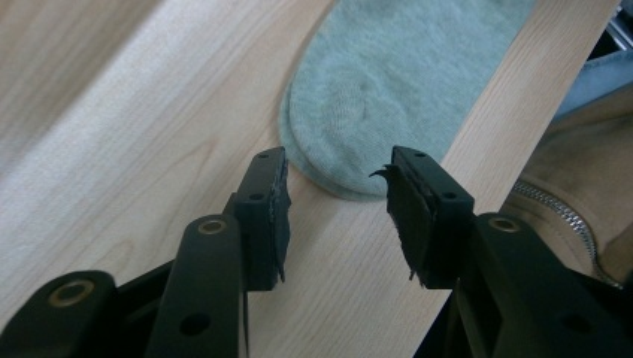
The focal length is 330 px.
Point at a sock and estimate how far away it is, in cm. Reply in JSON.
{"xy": [403, 57], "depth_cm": 15.0}
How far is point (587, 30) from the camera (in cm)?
17.5
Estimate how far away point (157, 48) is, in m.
0.128
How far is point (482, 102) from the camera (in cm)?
15.9
